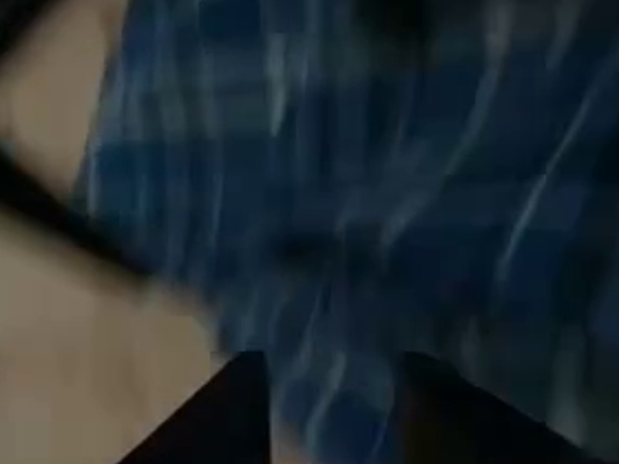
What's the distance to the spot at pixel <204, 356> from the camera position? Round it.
~12 in
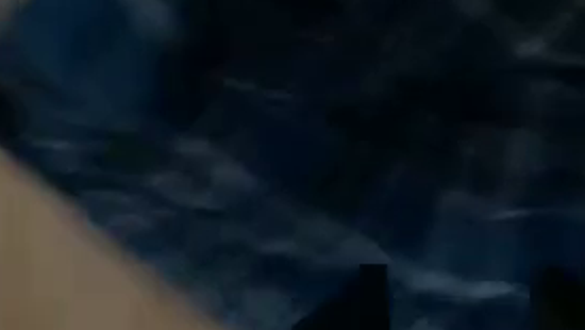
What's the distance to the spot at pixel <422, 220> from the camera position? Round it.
~9 in
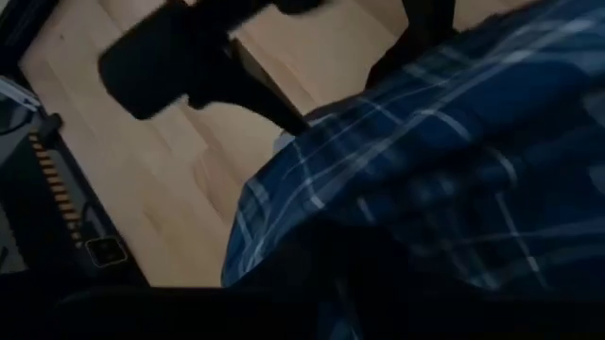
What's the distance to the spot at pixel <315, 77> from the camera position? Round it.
~14 in
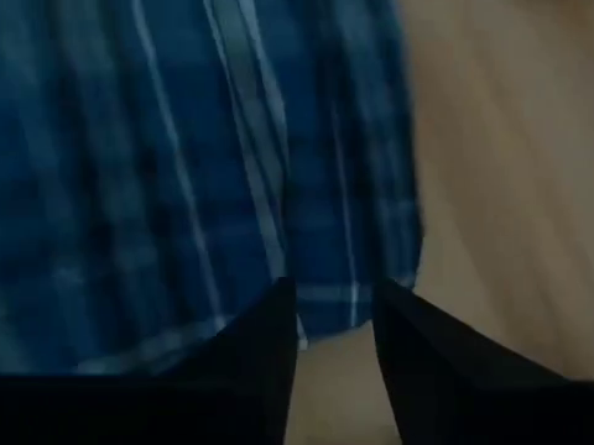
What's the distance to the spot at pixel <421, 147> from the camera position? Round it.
~8 in
